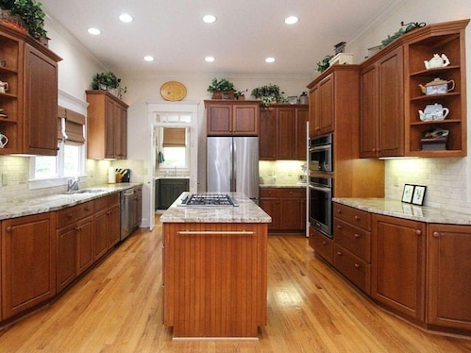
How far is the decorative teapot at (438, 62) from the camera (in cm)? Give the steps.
Opposite edges: (423, 63), (449, 59)
Physical span ≈ 22.6 cm
Span in pixels = √((449 - 423)² + (63 - 59)²) = 26 px
Focal length ≈ 280 px
Distance from the camera = focal length × physical span / span in pixels = 280 × 22.6 / 26 = 243.4 cm
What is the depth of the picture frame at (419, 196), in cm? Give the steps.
Opposite edges: (421, 185), (417, 205)
Physical span ≈ 20.3 cm
Span in pixels = √((421 - 417)² + (205 - 185)²) = 20 px
Distance from the camera = focal length × physical span / span in pixels = 280 × 20.3 / 20 = 284.2 cm
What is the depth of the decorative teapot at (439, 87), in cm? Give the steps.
Opposite edges: (420, 88), (455, 83)
Physical span ≈ 30.6 cm
Span in pixels = √((455 - 420)² + (88 - 83)²) = 35 px
Distance from the camera = focal length × physical span / span in pixels = 280 × 30.6 / 35 = 244.8 cm
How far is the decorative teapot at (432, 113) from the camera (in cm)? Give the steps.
Opposite edges: (418, 113), (449, 111)
Physical span ≈ 27.9 cm
Span in pixels = √((449 - 418)² + (113 - 111)²) = 31 px
Distance from the camera = focal length × physical span / span in pixels = 280 × 27.9 / 31 = 252.0 cm
